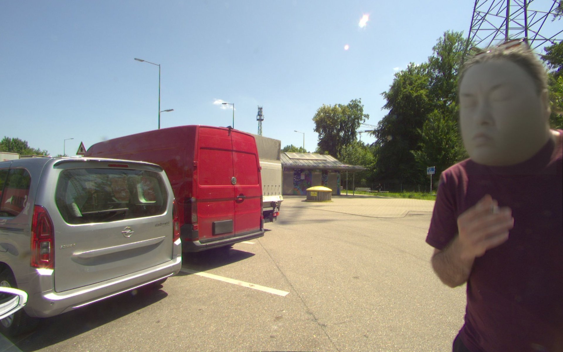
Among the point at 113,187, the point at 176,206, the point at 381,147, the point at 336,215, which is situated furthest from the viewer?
the point at 381,147

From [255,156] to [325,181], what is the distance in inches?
970

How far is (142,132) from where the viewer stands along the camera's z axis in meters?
6.03

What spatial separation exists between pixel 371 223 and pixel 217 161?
772 centimetres

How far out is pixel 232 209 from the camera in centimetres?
546

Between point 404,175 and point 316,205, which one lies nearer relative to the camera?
point 316,205

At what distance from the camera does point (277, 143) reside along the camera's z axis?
9.47 metres

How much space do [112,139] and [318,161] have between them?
24840 mm

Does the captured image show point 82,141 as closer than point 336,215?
No

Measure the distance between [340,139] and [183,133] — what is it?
6072 centimetres

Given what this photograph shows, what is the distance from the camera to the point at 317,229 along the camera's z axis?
9.61 metres

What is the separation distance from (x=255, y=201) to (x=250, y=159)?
0.85 metres

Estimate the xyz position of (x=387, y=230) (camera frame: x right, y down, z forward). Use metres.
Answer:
(3.42, 1.53, 9.33)

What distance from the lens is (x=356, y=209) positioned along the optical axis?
16.7 meters

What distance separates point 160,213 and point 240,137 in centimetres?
250

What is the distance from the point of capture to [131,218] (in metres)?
3.30

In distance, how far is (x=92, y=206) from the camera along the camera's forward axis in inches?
121

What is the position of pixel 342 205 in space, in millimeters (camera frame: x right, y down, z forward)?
(3881, 1504, 18548)

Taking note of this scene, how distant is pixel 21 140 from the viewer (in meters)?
67.3

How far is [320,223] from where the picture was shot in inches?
433

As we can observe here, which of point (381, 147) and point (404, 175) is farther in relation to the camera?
point (381, 147)

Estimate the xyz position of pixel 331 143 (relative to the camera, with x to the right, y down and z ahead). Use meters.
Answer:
(11.51, -8.52, 66.89)

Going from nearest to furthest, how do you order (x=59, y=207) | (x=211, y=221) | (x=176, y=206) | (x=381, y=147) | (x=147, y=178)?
1. (x=59, y=207)
2. (x=147, y=178)
3. (x=176, y=206)
4. (x=211, y=221)
5. (x=381, y=147)
